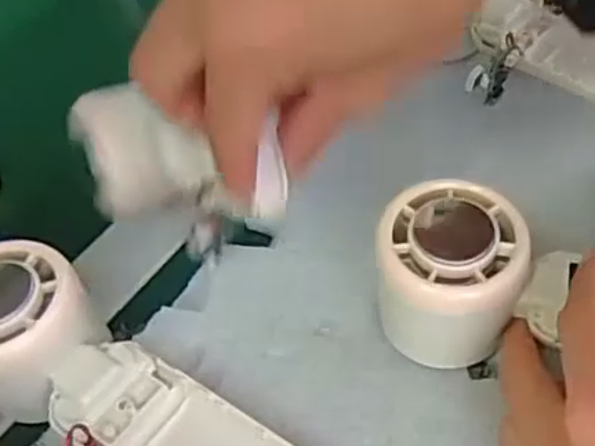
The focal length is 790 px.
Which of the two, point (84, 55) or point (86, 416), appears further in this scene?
point (84, 55)

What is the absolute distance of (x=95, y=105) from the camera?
1.228ft

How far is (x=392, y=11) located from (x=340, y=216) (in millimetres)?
161

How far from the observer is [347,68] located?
0.728ft

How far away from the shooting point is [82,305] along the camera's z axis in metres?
0.324

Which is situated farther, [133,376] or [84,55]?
[84,55]

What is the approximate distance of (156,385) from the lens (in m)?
0.313

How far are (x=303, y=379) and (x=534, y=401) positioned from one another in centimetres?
9.9

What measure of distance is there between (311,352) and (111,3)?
38.9cm

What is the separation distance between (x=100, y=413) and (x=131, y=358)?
24 mm

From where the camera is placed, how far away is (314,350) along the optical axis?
0.324m

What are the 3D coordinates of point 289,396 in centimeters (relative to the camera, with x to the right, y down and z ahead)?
(-0.3, 6.8, 31.0)

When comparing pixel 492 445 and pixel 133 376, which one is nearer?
pixel 492 445

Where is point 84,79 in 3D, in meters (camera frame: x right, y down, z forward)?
(-0.151, -0.103, 0.596)

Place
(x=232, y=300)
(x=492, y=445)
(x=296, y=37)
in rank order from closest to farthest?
(x=296, y=37), (x=492, y=445), (x=232, y=300)

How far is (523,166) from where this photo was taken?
0.375m

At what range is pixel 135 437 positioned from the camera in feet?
0.991

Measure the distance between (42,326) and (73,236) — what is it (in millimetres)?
316

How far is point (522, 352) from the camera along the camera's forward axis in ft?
0.904

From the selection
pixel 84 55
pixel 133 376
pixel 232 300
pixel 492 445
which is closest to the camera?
pixel 492 445

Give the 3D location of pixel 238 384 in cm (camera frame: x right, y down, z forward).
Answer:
(-2.3, 6.5, 31.8)

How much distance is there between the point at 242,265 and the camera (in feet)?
1.170
